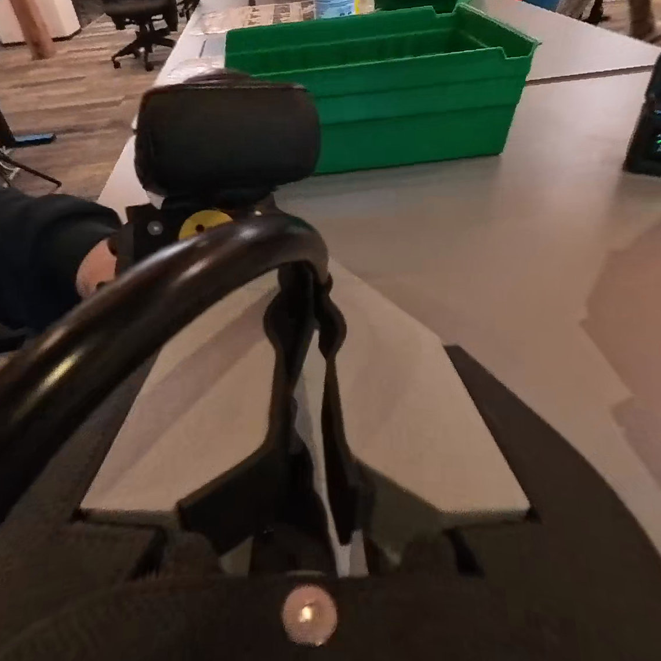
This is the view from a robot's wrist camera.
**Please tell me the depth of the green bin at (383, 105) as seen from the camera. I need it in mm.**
about 406 millimeters

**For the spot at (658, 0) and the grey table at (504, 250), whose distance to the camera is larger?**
the spot at (658, 0)

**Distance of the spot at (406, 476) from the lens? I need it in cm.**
about 7.1 centimeters

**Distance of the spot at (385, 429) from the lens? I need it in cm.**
about 7.8 centimeters

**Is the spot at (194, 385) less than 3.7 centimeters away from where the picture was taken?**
no

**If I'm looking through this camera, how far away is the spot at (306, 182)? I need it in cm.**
about 44.9 centimeters

